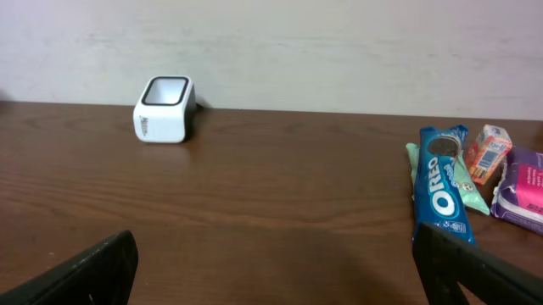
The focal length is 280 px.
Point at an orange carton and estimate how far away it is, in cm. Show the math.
Position in the image: (485, 152)
Edges: (472, 144), (499, 162)
Apparent span = √((499 − 472)² + (162 − 144)²) = 32 px
True span ≈ 4.4 cm
Depth = focal length × true span / apparent span = 280 × 4.4 / 32 = 38.5 cm
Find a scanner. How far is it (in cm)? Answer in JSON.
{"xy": [163, 111], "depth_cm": 46.0}
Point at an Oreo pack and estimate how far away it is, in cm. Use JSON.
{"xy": [437, 191], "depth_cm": 31.8}
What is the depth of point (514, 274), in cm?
6.2
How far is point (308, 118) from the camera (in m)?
0.585
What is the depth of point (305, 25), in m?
0.513
